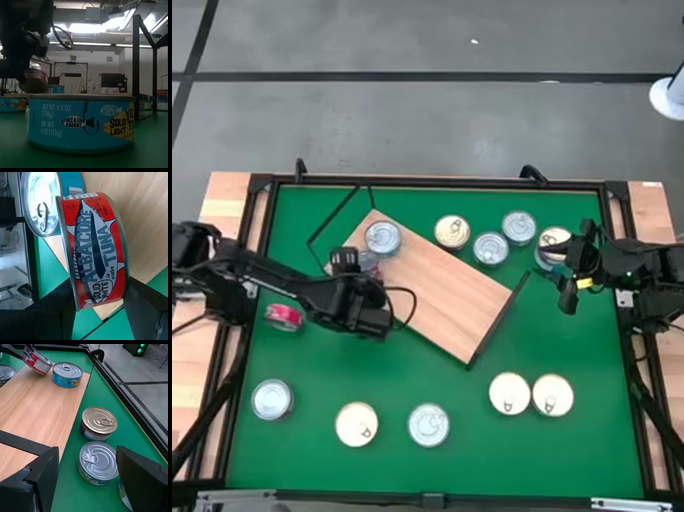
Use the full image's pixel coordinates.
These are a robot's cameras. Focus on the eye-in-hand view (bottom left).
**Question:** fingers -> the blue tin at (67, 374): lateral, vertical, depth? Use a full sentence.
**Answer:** The arm brings its fingertips to the blue tin at (67, 374) by translating the gripper 2.2 cm to the left, 4.8 cm up and 33.6 cm forward.

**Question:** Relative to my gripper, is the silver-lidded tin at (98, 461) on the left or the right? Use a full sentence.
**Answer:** From the hand's current position, the silver-lidded tin at (98, 461) is to the right.

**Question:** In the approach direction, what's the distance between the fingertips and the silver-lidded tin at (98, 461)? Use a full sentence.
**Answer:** Along the gripper's pointing direction, the silver-lidded tin at (98, 461) lies ahead of the fingertips by 16.6 cm.

